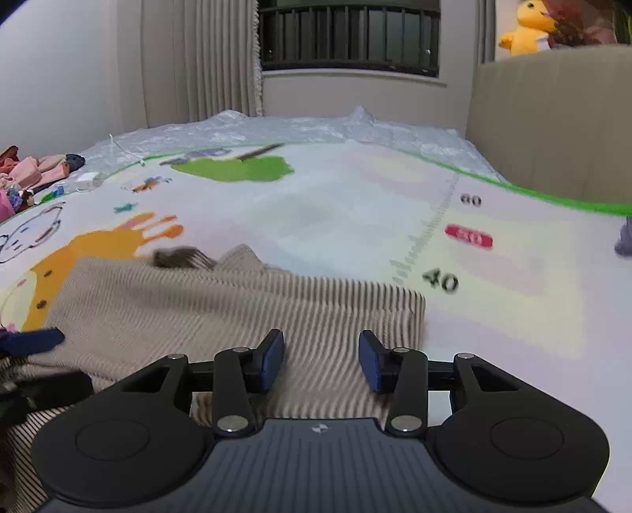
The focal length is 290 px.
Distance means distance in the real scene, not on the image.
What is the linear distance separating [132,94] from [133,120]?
19.2 centimetres

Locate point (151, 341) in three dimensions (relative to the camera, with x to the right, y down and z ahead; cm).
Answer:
(-9.1, 4.0, 13.6)

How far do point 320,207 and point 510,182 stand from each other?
1.593 feet

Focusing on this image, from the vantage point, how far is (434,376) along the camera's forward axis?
0.087m

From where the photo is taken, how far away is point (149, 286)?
154mm

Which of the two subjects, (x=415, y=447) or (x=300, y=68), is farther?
(x=300, y=68)

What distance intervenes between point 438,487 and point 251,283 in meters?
0.139

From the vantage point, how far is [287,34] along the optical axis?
65.61 inches

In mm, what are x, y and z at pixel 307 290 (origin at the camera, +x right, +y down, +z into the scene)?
(-7, 12, 157)

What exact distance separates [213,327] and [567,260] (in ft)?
1.064

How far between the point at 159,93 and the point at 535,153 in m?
2.261

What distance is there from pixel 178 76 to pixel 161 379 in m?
2.491

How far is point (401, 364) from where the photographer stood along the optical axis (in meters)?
0.087

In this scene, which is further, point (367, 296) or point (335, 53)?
point (335, 53)

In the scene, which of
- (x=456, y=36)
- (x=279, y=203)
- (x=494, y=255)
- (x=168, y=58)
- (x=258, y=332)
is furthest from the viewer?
(x=168, y=58)

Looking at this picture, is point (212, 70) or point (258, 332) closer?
point (258, 332)

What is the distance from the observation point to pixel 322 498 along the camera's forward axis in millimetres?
37

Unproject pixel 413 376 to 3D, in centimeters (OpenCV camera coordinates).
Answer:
(2.7, 3.1, 7.8)

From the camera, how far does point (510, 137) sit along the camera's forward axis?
0.547 meters

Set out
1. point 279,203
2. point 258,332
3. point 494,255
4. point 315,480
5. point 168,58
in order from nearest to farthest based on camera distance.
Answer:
1. point 315,480
2. point 258,332
3. point 494,255
4. point 279,203
5. point 168,58

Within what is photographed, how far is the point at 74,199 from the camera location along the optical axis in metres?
0.435

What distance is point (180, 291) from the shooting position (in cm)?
15.2

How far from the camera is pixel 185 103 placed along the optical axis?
74.51 inches
